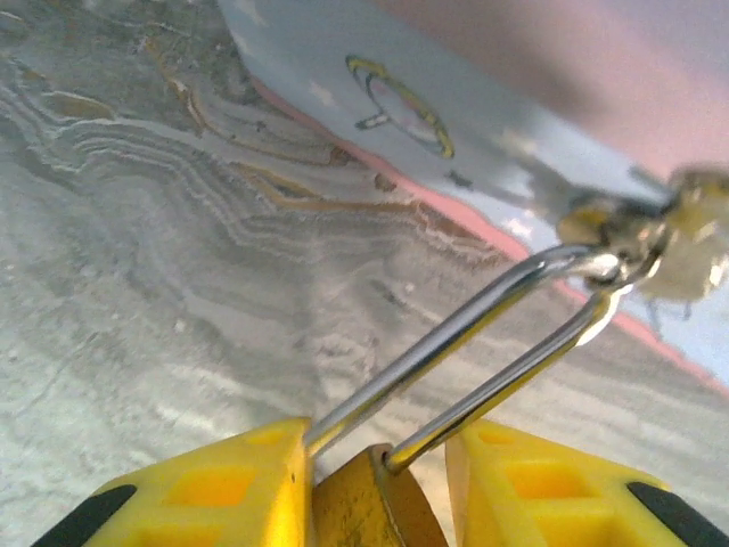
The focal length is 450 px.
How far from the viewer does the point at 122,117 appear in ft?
0.34

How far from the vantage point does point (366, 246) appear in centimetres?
10.5

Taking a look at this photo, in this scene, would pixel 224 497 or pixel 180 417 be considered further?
pixel 180 417

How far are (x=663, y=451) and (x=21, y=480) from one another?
0.15 meters

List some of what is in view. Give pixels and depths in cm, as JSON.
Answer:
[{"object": "brass padlock", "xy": [367, 508], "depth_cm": 7.8}]

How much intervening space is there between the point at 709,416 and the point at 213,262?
4.82 inches

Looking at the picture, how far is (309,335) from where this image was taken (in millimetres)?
103

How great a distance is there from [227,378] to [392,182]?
0.06 meters

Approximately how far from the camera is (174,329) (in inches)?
4.00

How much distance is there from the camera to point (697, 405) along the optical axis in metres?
0.10

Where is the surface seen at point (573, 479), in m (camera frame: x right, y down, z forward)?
(0.031, 0.031, 0.067)

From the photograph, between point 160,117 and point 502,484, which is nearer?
point 502,484

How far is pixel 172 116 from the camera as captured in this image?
10.5cm

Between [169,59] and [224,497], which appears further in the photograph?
[169,59]

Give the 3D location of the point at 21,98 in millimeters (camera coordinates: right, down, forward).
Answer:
(-82, -41, 104)

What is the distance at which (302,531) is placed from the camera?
83 mm

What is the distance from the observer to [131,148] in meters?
0.10

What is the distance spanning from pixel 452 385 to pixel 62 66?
0.12 metres
